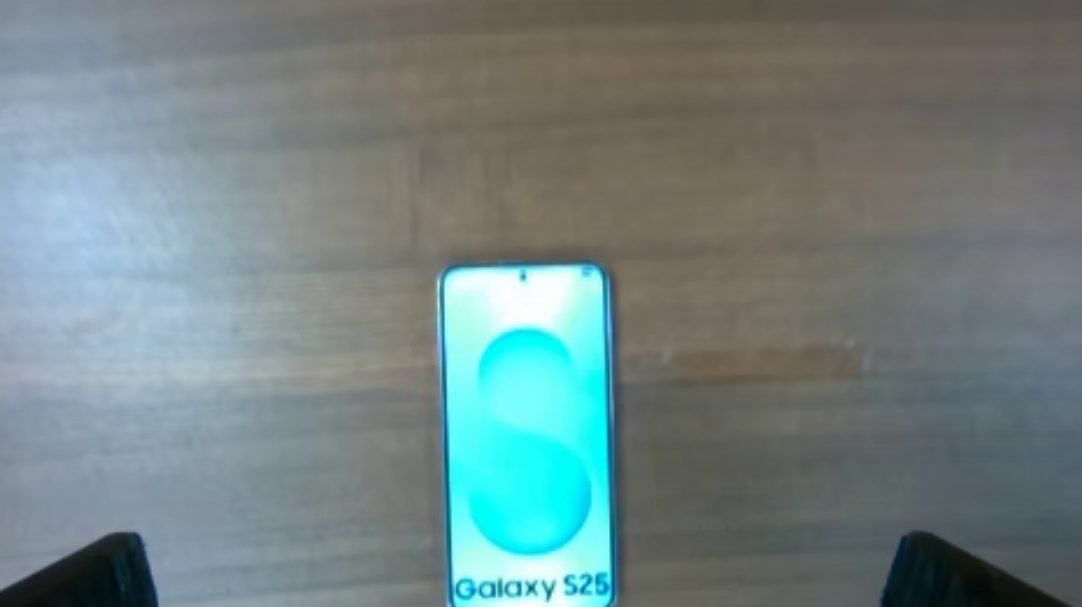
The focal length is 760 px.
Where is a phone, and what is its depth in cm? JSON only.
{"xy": [527, 312], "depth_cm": 31.9}
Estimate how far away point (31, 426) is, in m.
0.31
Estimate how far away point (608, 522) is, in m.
0.32
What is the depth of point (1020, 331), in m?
0.33
